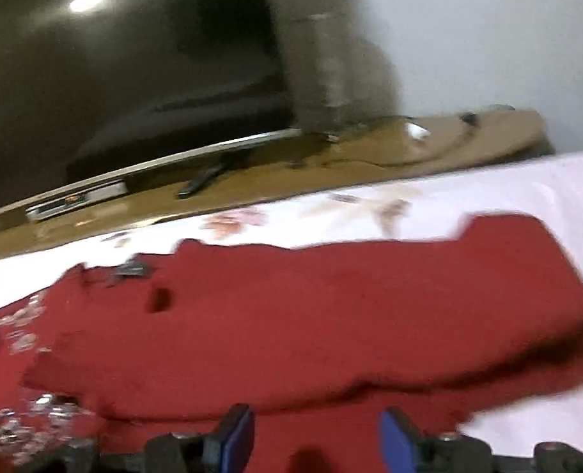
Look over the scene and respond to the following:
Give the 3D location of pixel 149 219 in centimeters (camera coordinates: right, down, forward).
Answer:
(-25.0, -3.3, 82.6)

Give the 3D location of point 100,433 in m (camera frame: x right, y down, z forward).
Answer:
(-0.097, 0.095, 0.213)

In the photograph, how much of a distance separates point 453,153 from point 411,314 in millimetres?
617

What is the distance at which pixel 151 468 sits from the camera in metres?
0.079

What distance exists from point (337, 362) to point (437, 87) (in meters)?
0.968

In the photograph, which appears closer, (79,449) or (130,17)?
(79,449)

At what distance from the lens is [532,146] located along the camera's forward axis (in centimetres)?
79.7

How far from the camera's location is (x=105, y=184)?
0.986 m

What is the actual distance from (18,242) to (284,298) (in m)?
0.941

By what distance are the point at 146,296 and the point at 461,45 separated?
945 millimetres

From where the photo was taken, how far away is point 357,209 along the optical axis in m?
0.405

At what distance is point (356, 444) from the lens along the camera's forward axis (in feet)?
0.565

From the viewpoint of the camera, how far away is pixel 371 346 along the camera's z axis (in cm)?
21.6

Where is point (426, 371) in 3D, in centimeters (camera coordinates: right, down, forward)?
(5.6, 5.6, 18.9)

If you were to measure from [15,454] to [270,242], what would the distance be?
246 mm

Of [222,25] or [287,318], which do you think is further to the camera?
[222,25]

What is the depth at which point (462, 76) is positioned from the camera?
1014 mm

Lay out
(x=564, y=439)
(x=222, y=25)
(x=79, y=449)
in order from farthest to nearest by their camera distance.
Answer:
(x=222, y=25) → (x=564, y=439) → (x=79, y=449)

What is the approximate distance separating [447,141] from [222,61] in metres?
0.431

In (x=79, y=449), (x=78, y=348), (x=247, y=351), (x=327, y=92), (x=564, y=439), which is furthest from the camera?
(x=327, y=92)

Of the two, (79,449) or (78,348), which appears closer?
(79,449)

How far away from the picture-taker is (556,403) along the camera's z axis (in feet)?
0.564

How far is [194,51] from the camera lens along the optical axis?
829 millimetres
